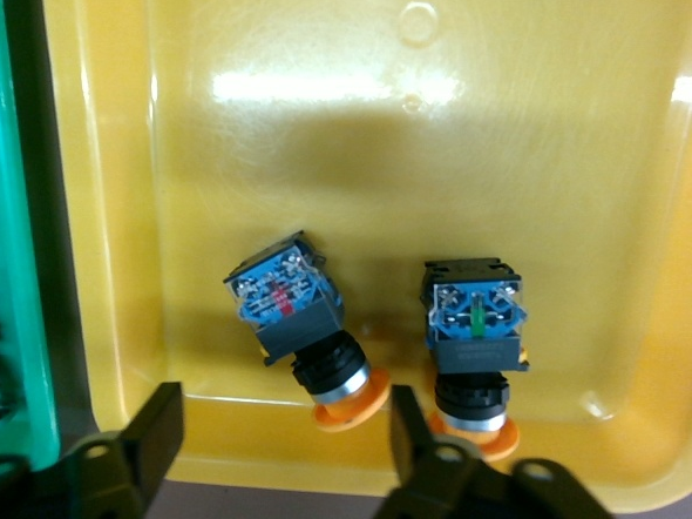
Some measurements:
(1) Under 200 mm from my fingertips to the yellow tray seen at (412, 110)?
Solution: Yes
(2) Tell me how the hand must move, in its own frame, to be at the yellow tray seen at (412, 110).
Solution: Right: 49 mm, up: 109 mm and forward: 32 mm
